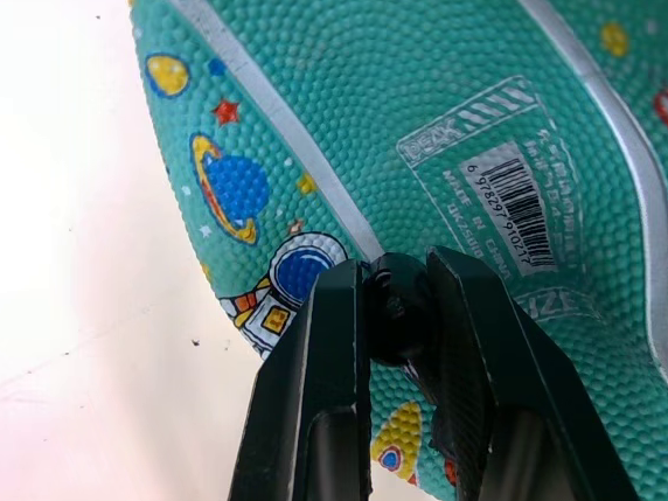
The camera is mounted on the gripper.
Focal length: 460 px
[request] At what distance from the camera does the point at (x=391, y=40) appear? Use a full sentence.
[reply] Looking through the camera, the point at (x=391, y=40) is about 8.2 cm away.
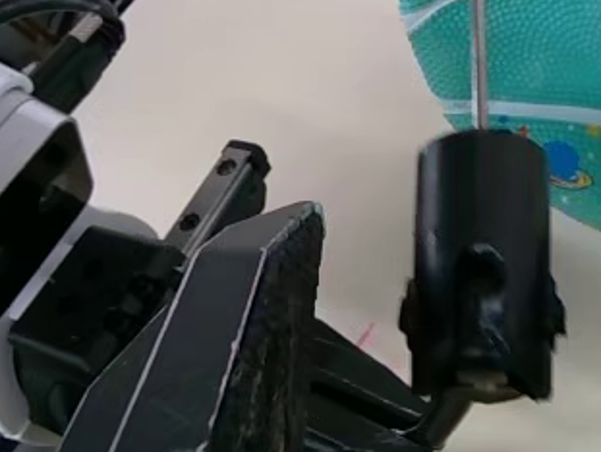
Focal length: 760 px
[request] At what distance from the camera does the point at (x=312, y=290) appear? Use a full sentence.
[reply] Looking through the camera, the point at (x=312, y=290) is about 11.5 cm away.
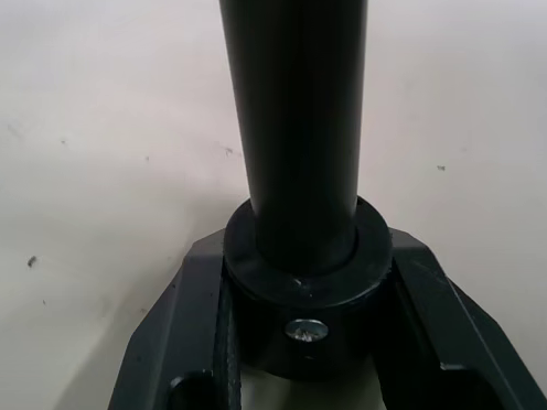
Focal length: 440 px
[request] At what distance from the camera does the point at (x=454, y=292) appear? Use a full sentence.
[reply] Looking through the camera, the point at (x=454, y=292) is about 6.8 cm away.
